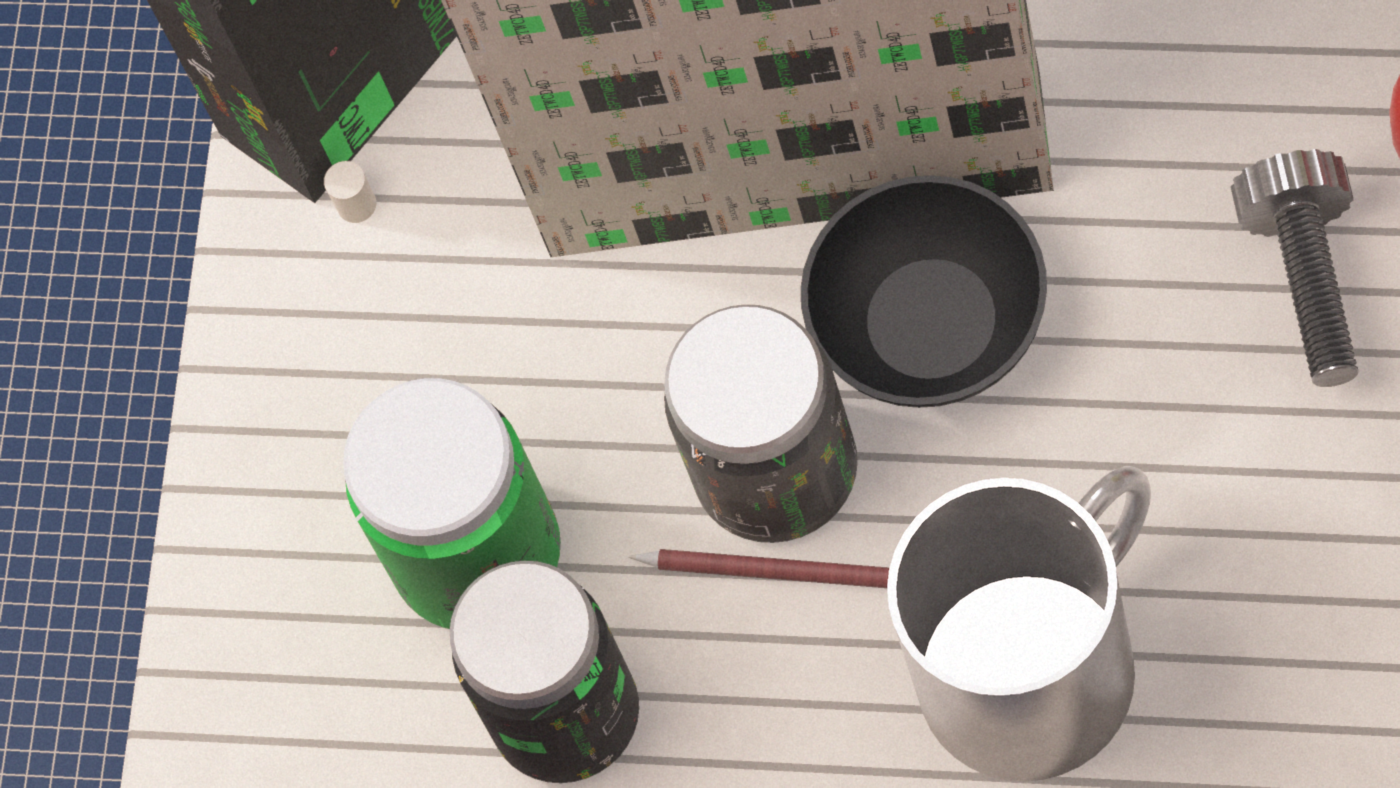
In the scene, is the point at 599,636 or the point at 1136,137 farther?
the point at 1136,137

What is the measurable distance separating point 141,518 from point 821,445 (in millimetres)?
1117

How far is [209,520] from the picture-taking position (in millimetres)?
2239

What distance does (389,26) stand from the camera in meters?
2.245

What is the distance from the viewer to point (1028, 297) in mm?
2203

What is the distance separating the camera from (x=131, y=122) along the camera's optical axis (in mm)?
3277

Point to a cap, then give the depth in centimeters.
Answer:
[350,192], 225.6 centimeters

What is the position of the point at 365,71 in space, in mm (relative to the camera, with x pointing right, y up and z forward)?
(-140, 135, 2251)

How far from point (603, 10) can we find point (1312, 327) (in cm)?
33.2

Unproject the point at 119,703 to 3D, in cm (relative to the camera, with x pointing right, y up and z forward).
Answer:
(-34.0, -18.1, 313.9)

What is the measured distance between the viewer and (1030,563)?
7.083ft

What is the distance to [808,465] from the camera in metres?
2.133

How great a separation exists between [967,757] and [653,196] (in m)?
0.269

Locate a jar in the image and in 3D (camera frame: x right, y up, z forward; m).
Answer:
(543,672), at (-0.061, -0.108, 2.078)

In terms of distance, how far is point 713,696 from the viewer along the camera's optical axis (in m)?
2.180

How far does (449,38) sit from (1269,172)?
365 millimetres

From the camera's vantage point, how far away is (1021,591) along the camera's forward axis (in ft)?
7.131
